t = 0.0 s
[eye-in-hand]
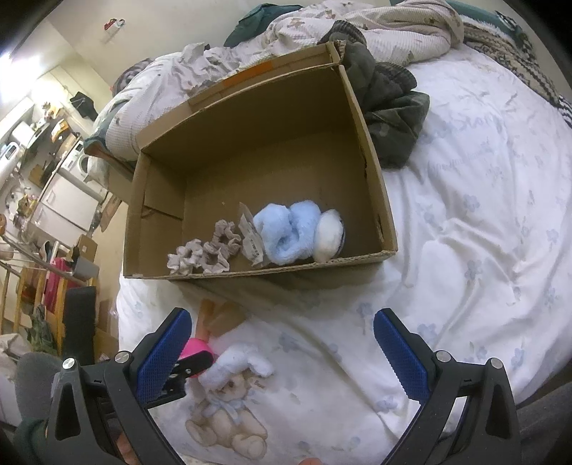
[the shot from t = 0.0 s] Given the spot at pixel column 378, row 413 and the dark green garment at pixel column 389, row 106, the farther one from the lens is the dark green garment at pixel column 389, row 106.
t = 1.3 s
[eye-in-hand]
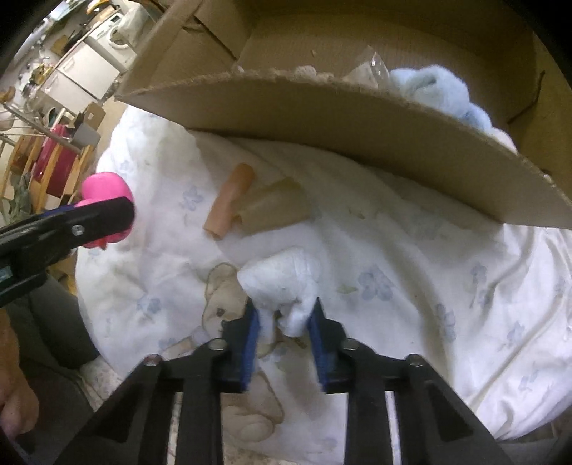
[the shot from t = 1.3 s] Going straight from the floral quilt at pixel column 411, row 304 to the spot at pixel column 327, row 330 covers 5.9 centimeters.
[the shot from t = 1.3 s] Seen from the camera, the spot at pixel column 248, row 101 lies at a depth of 8.4 centimeters.
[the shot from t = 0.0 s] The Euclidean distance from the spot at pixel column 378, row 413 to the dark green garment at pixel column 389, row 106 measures 33.6 centimeters.
